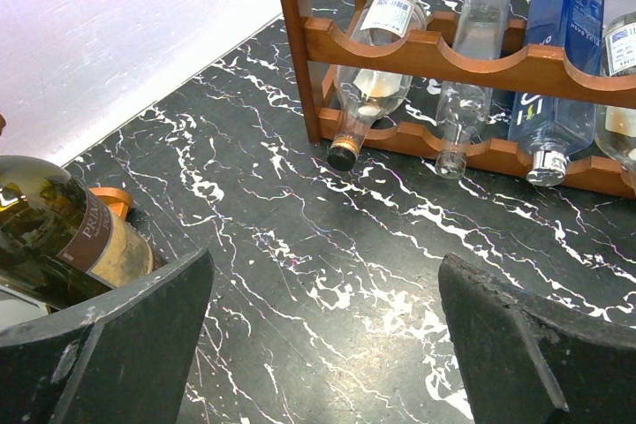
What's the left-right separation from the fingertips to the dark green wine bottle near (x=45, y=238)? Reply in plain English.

Around 15.8 cm left.

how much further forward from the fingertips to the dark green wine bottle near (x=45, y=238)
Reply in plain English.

Close to 4.5 cm.

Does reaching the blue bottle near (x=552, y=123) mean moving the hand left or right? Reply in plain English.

Should be right.

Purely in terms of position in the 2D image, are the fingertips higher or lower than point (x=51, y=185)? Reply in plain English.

In the 2D image, the fingertips appear lower than point (x=51, y=185).

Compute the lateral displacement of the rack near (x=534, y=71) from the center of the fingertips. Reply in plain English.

Should be 16.7 cm right.

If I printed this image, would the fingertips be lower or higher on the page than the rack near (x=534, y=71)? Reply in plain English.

The fingertips are lower in the image.

